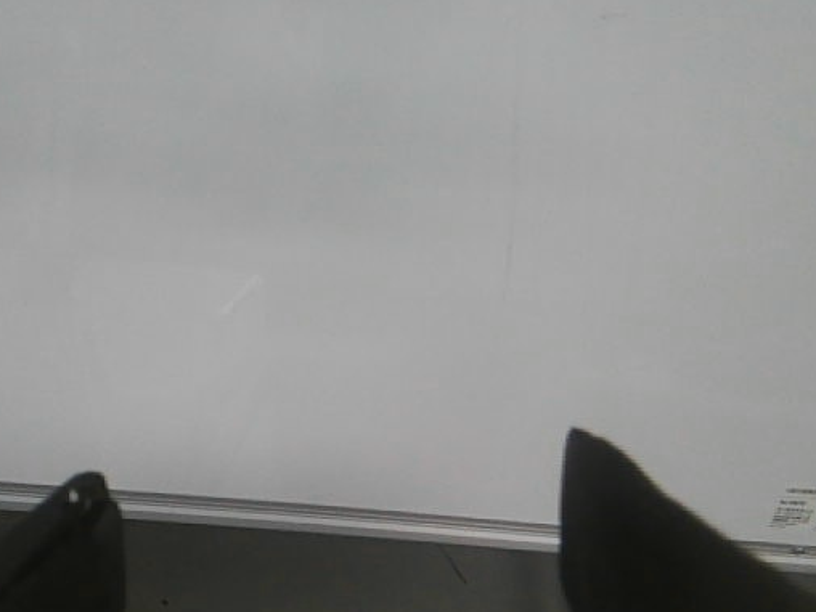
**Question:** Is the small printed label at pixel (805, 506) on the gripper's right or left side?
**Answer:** Right.

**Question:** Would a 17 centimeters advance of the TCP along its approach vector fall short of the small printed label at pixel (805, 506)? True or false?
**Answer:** True.

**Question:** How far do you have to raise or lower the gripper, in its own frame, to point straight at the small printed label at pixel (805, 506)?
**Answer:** 15.6 centimeters down.

